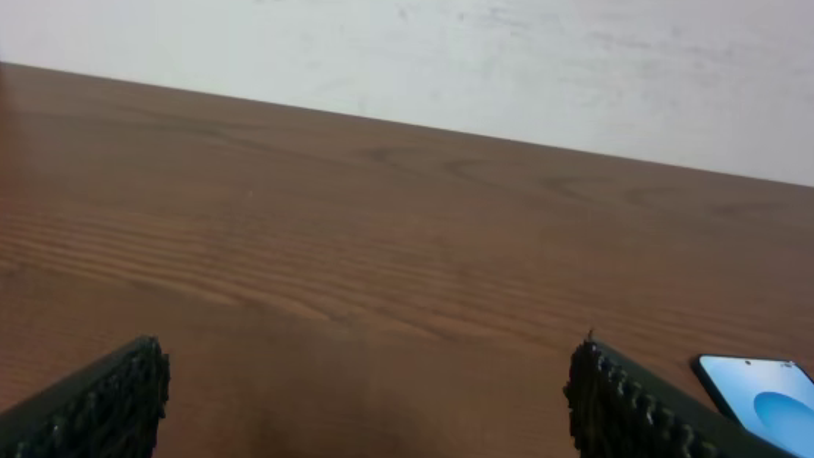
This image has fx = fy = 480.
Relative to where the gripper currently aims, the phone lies 9.9 in to the right and 6.9 in down.
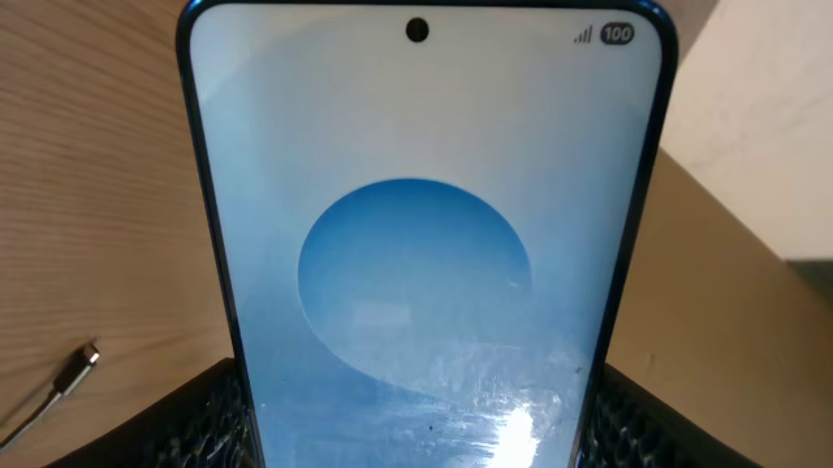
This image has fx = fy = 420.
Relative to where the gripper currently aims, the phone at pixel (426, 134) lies 0.1 in to the right and 2.2 in up.
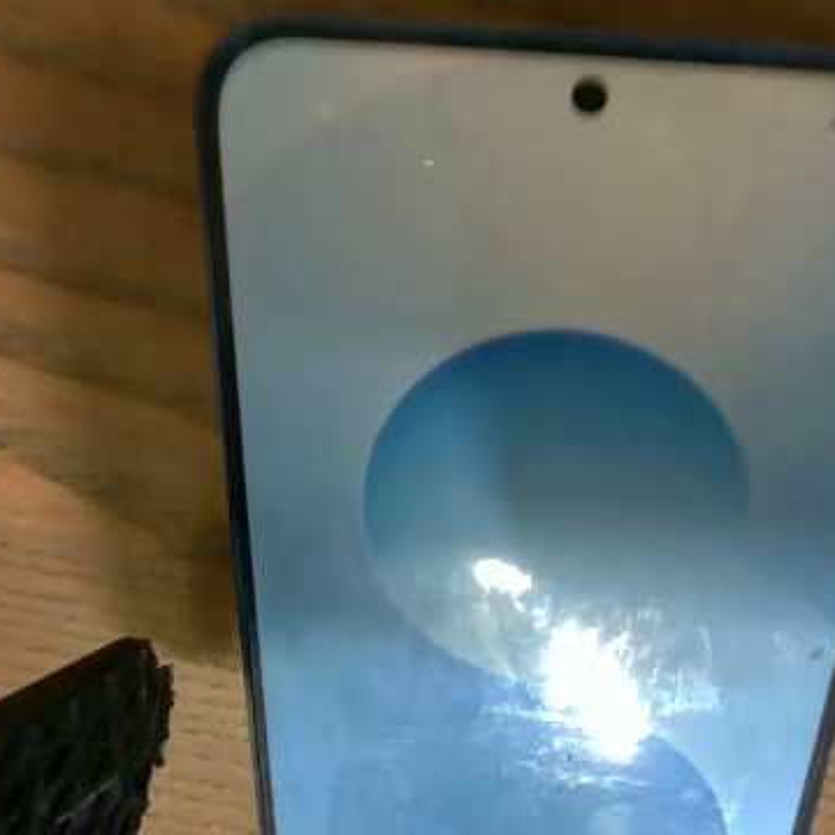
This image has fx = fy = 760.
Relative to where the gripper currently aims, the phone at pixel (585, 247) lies 0.3 in to the right and 2.1 in up.
